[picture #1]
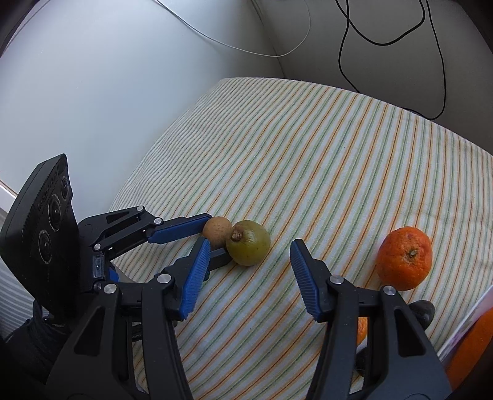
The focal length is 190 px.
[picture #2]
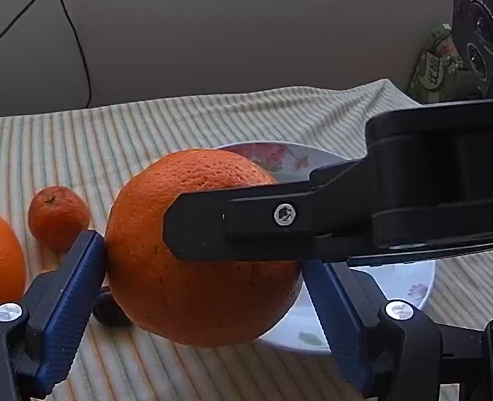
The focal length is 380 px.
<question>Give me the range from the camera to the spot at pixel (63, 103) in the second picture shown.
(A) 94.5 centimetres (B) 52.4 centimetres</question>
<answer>B</answer>
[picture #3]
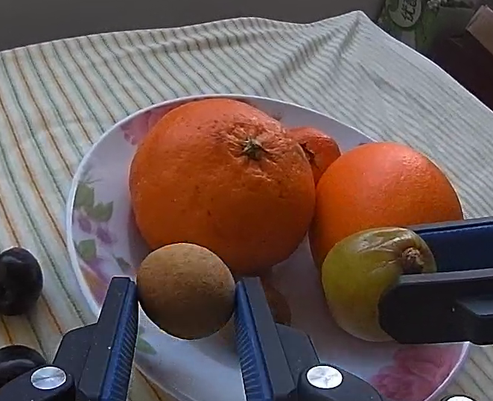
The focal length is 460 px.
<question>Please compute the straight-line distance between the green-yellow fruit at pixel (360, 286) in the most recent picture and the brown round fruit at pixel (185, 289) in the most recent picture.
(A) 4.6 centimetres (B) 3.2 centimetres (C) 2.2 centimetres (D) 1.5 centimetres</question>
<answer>A</answer>
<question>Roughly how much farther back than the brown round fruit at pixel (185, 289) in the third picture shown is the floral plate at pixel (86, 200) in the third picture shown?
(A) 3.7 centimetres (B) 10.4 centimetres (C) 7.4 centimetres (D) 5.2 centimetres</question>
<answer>D</answer>
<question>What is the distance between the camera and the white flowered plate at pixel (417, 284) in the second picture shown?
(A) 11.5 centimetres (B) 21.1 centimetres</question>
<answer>B</answer>
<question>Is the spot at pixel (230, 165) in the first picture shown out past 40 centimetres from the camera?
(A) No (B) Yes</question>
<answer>A</answer>
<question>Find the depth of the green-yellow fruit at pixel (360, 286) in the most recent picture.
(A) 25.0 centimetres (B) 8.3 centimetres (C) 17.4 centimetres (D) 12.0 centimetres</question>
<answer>D</answer>
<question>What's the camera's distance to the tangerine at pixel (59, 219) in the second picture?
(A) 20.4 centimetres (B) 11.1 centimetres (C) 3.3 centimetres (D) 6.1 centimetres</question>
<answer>A</answer>
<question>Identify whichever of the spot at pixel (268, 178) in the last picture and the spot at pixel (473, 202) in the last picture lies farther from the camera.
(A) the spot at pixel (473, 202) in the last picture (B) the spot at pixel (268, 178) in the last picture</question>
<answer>A</answer>
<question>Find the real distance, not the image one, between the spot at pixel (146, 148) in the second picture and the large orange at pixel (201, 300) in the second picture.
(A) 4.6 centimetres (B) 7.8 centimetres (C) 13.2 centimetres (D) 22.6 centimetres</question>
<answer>D</answer>
